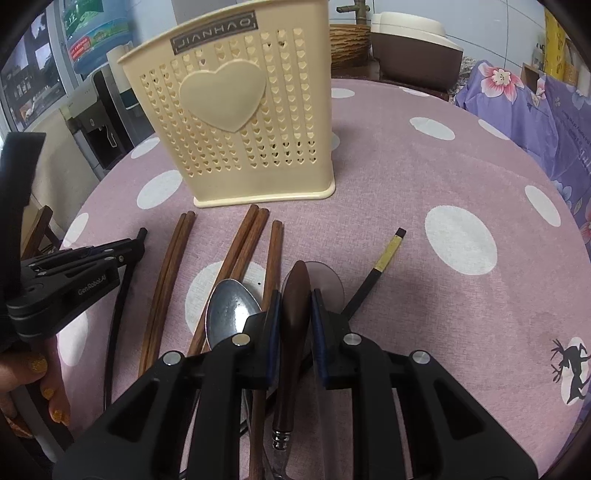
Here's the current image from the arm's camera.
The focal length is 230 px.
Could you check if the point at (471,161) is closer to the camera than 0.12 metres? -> Nope.
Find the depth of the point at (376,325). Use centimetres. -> ~12.0 centimetres.
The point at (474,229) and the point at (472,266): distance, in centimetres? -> ~3.9 centimetres.
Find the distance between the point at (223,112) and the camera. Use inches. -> ~4.9 inches.
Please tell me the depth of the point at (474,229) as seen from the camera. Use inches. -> ~5.8 inches.
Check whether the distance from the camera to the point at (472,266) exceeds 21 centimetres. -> Nope.
